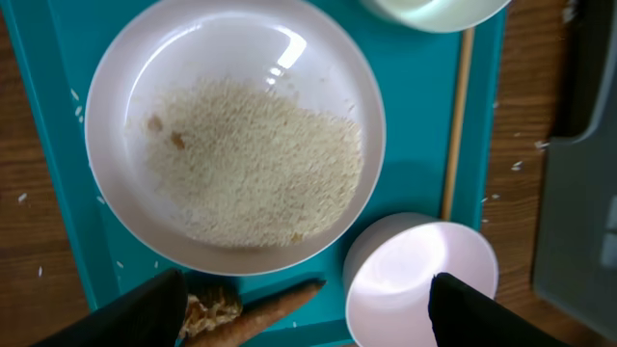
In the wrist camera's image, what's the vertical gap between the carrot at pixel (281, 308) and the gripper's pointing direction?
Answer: 130 mm down
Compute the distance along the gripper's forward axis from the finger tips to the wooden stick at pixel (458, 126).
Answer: 164 mm
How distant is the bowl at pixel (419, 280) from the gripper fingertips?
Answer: 208 mm
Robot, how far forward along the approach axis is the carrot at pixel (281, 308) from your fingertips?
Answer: 102 mm
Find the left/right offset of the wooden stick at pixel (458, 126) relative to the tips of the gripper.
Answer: 117 mm right
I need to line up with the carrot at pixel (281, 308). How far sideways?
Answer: 21 mm left
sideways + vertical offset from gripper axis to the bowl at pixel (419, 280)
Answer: 96 mm right, then 129 mm down
